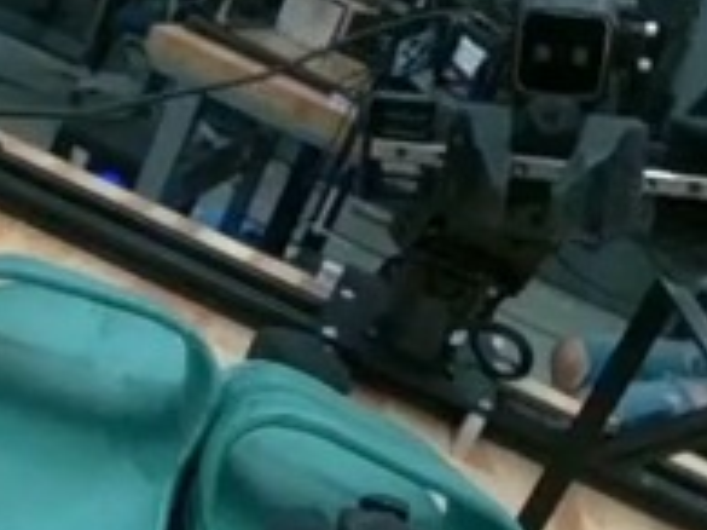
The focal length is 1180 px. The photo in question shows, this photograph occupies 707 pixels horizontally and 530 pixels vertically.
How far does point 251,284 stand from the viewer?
819 mm

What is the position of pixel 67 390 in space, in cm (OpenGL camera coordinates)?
(-8.5, -3.7, -33.7)

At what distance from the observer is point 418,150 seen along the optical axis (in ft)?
2.041

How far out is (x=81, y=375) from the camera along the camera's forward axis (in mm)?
338

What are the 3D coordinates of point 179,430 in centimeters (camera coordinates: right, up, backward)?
(-5.1, -4.8, -33.3)

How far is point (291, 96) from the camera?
197.2 cm

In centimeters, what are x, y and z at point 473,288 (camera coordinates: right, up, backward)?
(7.2, -1.6, -75.3)

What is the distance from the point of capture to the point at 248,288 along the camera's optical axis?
812mm

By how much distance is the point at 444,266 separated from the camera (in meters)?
0.757

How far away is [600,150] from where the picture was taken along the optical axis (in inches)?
22.57

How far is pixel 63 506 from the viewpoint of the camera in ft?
0.977

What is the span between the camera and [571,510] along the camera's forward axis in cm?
70.4
